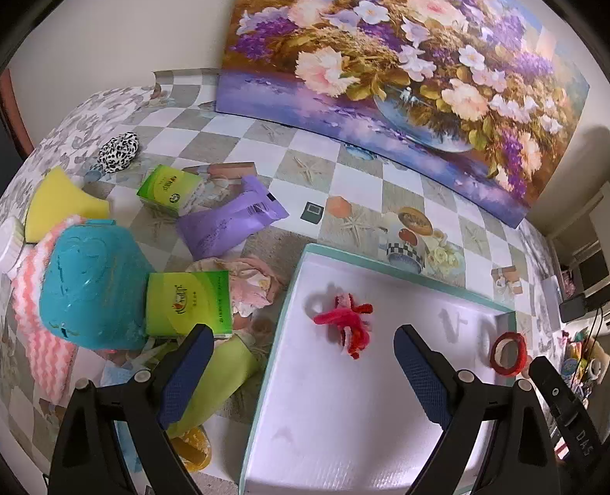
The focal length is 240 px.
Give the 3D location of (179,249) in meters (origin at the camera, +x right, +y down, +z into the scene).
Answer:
(-0.121, 0.001, 0.209)

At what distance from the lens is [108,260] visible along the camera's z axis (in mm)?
107

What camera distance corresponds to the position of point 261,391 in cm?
14.2

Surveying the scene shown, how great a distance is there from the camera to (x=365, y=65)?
0.799 ft

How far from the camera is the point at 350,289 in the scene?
217 millimetres

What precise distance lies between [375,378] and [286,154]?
0.276 meters

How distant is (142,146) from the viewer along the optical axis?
0.876ft

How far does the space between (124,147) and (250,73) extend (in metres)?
0.202

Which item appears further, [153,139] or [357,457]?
[153,139]

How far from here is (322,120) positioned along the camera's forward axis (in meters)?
0.312

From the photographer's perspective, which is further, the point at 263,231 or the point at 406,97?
the point at 406,97

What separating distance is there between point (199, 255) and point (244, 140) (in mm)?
180

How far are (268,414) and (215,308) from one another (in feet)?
0.319

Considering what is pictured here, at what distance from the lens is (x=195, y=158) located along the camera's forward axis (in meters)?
0.267

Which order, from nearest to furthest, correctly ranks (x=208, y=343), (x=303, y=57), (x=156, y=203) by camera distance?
(x=208, y=343), (x=156, y=203), (x=303, y=57)

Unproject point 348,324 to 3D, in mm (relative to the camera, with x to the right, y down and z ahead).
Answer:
(35, 61, 181)

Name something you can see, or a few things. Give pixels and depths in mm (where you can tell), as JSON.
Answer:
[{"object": "purple pouch", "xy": [230, 221], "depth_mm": 201}, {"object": "white tray", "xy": [342, 422], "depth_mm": 160}, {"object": "striped towel", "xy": [39, 336]}, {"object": "bench", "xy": [381, 196], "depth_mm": 289}]

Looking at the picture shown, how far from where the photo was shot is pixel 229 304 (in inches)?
6.09
